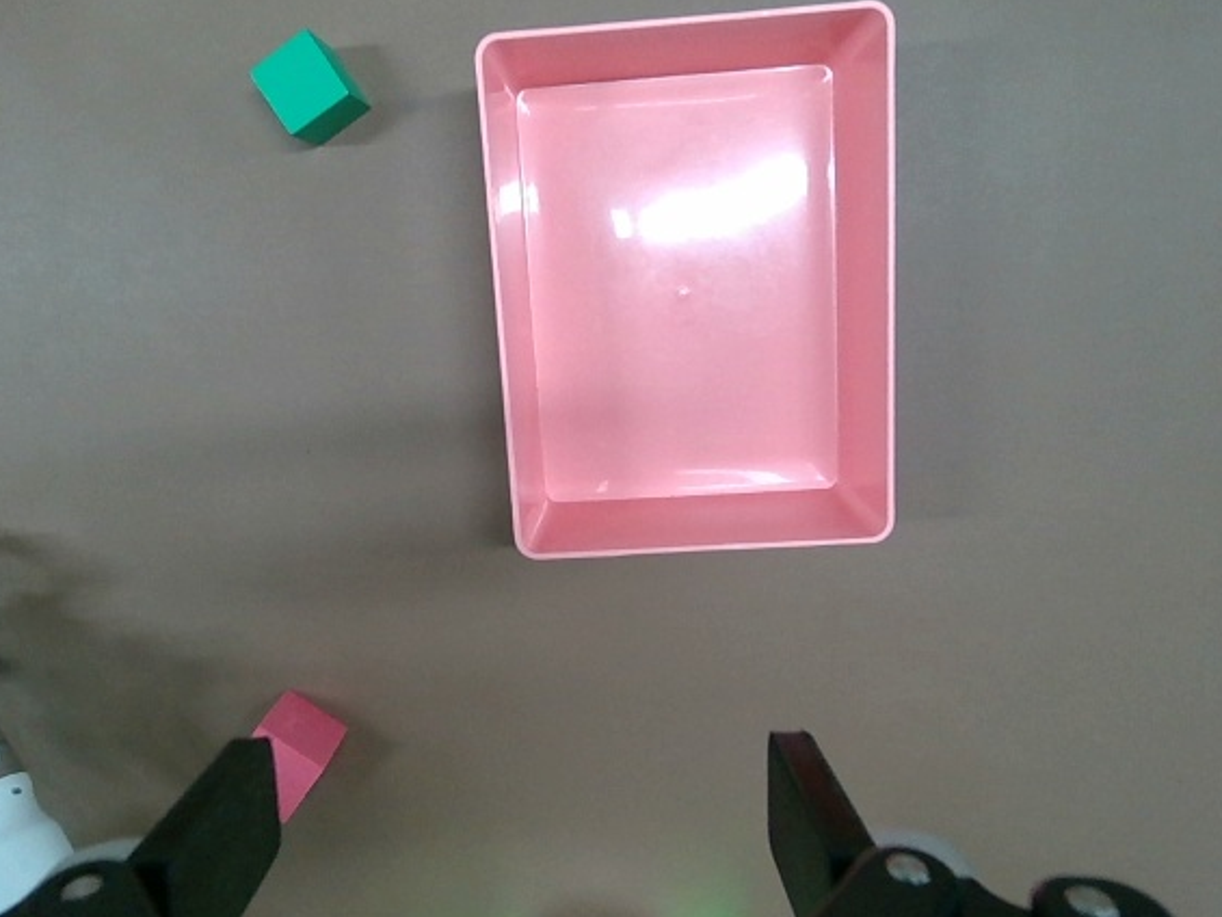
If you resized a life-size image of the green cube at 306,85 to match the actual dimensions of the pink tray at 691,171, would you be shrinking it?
no

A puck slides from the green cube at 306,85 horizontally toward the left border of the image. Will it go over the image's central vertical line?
no

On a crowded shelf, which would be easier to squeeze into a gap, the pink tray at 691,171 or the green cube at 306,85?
the green cube

